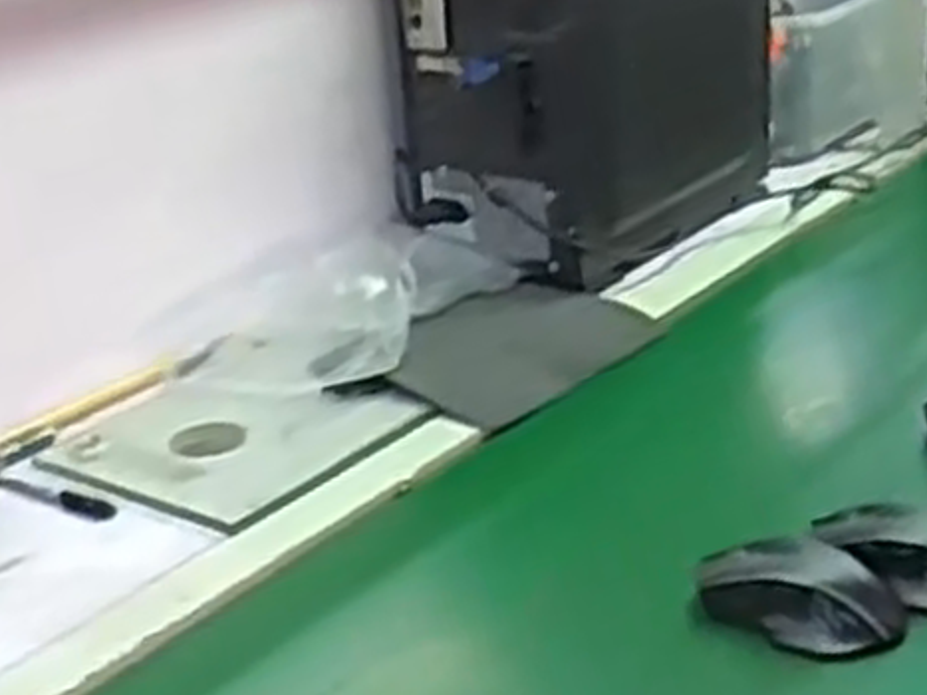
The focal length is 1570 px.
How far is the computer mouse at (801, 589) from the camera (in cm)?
88.8
